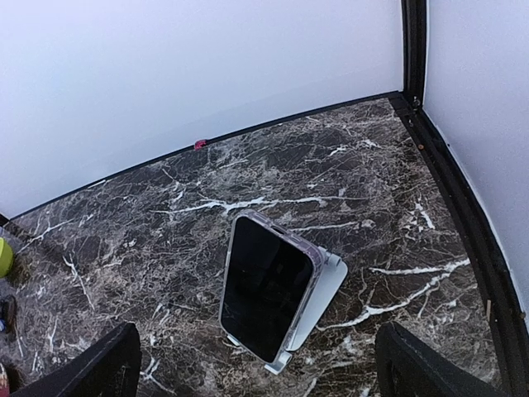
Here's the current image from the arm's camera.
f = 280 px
1. From the tips of the fingers, how far is it to the phone (centimeters)? Spell it out.
Eleven centimetres.
